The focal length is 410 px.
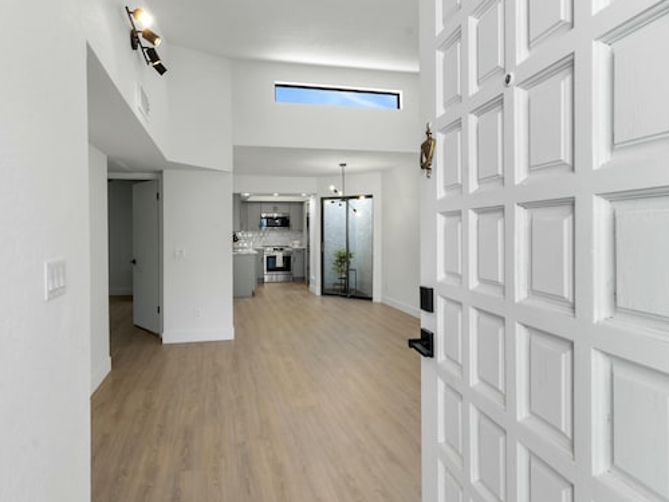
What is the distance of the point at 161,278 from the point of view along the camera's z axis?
497 centimetres

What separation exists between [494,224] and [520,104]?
28cm

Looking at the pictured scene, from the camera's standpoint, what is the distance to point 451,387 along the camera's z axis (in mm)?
1231

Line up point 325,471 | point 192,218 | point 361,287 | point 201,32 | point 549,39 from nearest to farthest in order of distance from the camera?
point 549,39 → point 325,471 → point 201,32 → point 192,218 → point 361,287

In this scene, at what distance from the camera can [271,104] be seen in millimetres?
5116

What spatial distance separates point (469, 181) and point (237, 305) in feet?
23.0

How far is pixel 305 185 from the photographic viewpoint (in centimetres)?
872

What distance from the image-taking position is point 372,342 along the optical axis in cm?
521

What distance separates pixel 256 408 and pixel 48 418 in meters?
2.08

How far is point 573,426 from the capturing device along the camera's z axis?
0.79 meters

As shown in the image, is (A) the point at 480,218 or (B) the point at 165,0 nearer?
(A) the point at 480,218

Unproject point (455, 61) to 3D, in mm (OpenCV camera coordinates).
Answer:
(342, -545, 1185)

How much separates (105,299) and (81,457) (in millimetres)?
2522

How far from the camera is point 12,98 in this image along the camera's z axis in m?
1.00

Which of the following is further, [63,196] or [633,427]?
[63,196]

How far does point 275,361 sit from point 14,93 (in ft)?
12.2

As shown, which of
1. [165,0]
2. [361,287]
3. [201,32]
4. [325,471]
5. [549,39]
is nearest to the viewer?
[549,39]

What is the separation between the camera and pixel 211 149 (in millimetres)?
4648

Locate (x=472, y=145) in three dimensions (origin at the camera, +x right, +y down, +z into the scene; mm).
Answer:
(360, -279, 1100)

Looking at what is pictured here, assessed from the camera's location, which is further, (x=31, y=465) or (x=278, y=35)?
(x=278, y=35)

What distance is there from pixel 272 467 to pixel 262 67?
4461 millimetres

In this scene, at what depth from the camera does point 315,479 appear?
90.8 inches

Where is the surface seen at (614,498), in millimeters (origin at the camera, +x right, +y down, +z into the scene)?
(447, 397, 708)
